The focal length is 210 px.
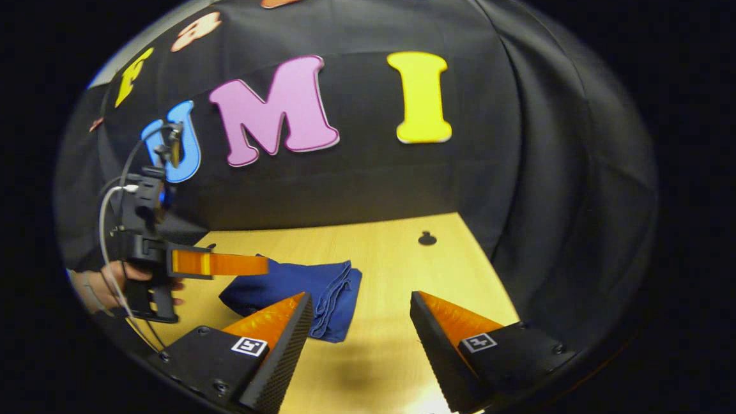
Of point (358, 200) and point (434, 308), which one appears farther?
point (358, 200)

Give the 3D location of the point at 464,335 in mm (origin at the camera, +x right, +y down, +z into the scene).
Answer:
(52, 75, 77)

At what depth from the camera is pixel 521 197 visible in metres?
0.54

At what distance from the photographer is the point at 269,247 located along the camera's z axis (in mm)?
667

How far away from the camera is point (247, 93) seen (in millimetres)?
437

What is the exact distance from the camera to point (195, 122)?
0.46 meters

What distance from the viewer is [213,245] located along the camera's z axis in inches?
28.83

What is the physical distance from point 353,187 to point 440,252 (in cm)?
33.8

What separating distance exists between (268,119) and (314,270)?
494mm

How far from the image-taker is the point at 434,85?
1.475ft

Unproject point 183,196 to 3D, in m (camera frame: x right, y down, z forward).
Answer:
(-0.807, -0.052, 0.619)

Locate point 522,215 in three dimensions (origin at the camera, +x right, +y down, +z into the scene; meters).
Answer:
(0.513, 0.032, 0.531)

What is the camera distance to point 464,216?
2.202 ft

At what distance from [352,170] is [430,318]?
0.54m

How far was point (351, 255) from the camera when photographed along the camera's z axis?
0.56 meters

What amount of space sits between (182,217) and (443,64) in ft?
4.23

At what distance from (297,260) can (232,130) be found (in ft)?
1.69

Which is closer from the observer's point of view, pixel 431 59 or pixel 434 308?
pixel 434 308

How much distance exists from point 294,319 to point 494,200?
0.73 m

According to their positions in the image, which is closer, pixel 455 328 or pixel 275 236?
pixel 455 328

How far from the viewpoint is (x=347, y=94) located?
467 mm

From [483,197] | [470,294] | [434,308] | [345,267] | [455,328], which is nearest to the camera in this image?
[455,328]

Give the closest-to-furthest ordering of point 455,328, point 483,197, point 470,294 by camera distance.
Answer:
point 455,328
point 470,294
point 483,197
